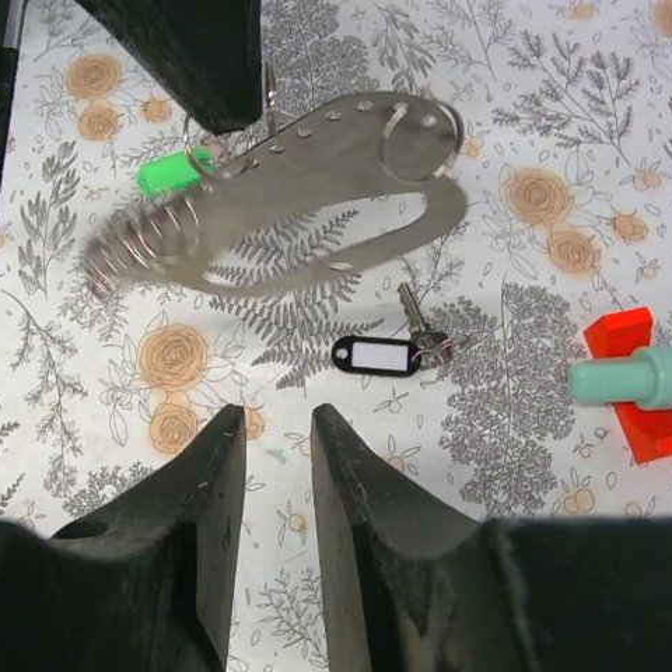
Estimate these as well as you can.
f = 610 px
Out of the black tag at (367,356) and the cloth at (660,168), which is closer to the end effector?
The black tag.

